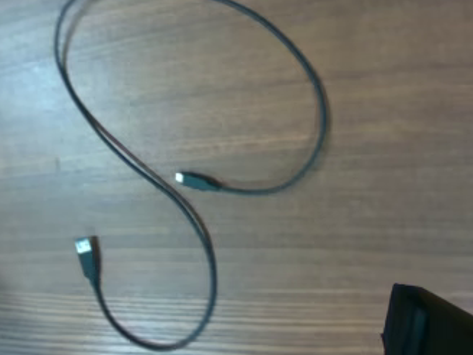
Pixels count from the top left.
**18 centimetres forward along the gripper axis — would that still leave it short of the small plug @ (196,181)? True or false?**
True

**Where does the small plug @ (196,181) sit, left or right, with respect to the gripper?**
Right

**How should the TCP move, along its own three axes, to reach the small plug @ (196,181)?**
Right: 2.0 centimetres; down: 13.3 centimetres; forward: 28.2 centimetres

